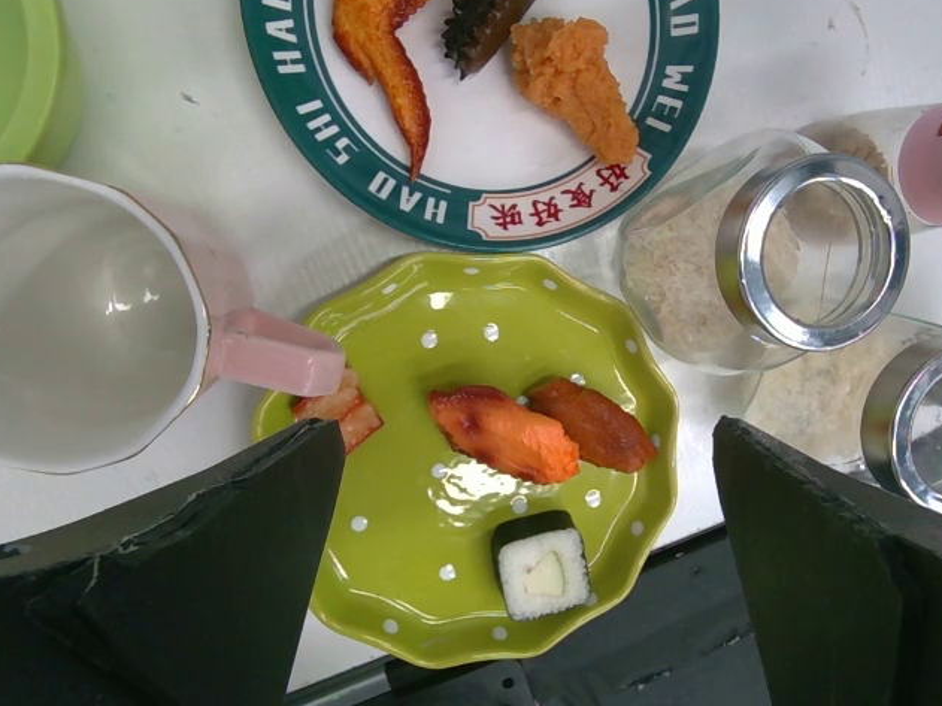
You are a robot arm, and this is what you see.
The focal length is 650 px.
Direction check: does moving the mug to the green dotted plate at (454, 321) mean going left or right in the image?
Right

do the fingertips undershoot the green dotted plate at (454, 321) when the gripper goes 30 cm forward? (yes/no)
No

